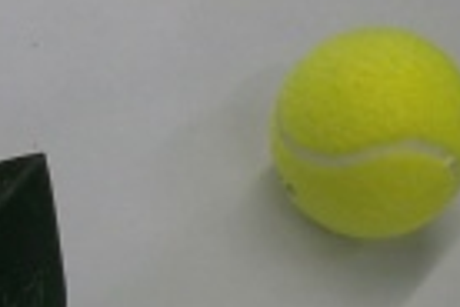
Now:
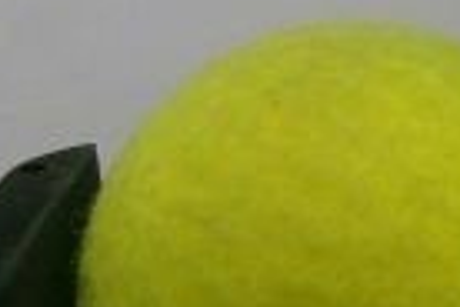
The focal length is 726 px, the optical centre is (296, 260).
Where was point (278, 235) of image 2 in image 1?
[384, 87]
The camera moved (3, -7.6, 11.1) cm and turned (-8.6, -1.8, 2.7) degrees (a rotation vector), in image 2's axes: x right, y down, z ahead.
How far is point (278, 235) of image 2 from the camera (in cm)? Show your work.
Match in image 1: (384, 87)
Lens distortion: small
With the camera's turn undone = (384, 87) rotated by (8.6, 1.8, -2.7) degrees = (401, -39)
Parallax in y = -39 − 235 = -274 px
Pixels from centre = -39 − 260 = -299 px
Depth = (focal length × move down − pixels from centre × move ahead) / parallax = (726 × (-7.6) − (-299) × 11.1) / (-274) = (-5517.6 − (-3318.9)) / (-274) = -2198.7 / (-274) = 8.0 cm
